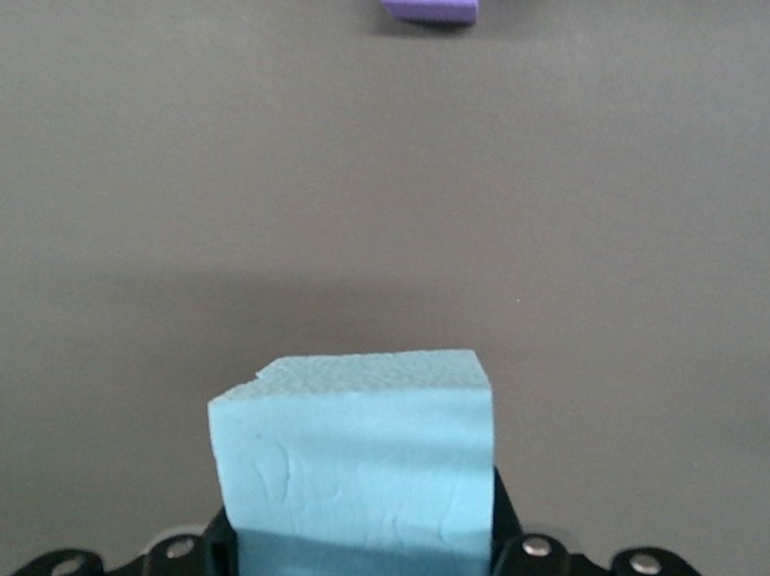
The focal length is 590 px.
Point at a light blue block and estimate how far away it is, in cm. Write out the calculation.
Pixel: (354, 460)
Edges: (225, 511), (493, 500)
Size in pixels = √((493 - 225)² + (511 - 500)²) = 268 px
True size ≈ 6.5 cm
Distance = focal length · true size / size in pixels = 590 · 6.5 / 268 = 14.3 cm
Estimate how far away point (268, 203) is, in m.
0.47
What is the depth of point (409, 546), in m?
0.14
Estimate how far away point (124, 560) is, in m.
0.57
